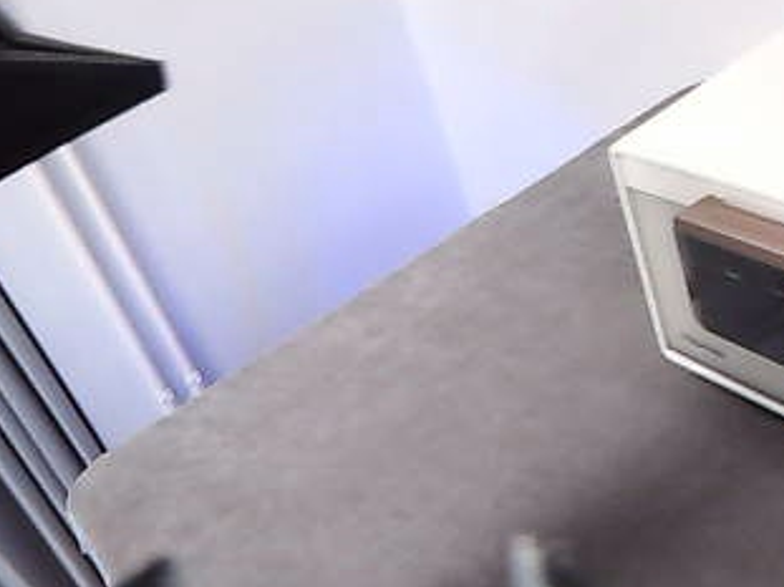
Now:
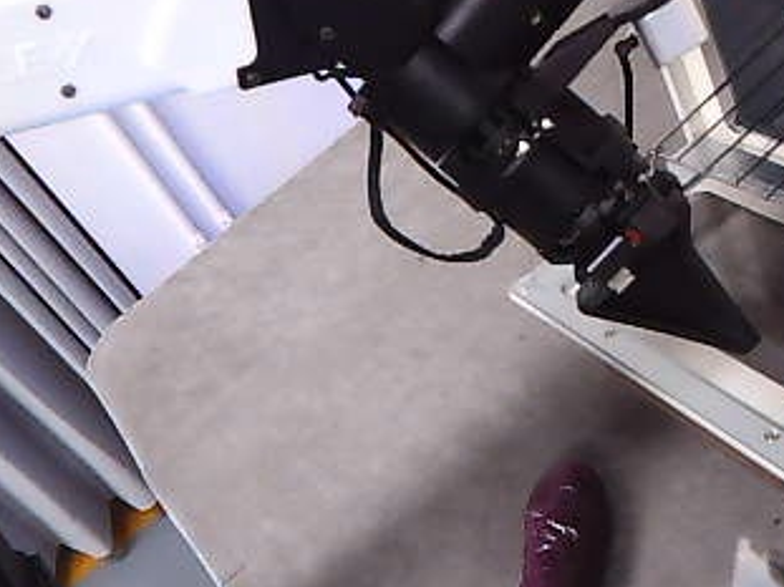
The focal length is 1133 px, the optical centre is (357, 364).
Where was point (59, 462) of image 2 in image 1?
out of view
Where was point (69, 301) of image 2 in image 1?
[36, 447]
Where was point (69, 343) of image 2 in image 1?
[31, 489]
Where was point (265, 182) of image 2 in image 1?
[248, 348]
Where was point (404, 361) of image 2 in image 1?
[385, 518]
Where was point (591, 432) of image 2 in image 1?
out of view
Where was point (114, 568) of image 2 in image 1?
out of view
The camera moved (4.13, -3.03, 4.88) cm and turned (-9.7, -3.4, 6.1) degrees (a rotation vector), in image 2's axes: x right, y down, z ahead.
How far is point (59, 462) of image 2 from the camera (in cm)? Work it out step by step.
In image 1: out of view, so can't triangulate
Depth ≈ 179.3 cm
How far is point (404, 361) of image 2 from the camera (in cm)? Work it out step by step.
In image 1: (385, 518)
Lens distortion: small
Corrected for the turn = (385, 518) rotated by (9.7, 3.4, -6.1) degrees = (458, 318)
Parallax in x = 458 - 404 = 54 px
Pixels from centre = 458 - 357 = 101 px
Depth = (focal length * move right - pixels from centre * move ahead) / parallax = (1133 * 4.13 - 101 * 4.88) / 54 = (4679.29 - 492.88) / 54 = 4186.41 / 54 = 77.5 cm
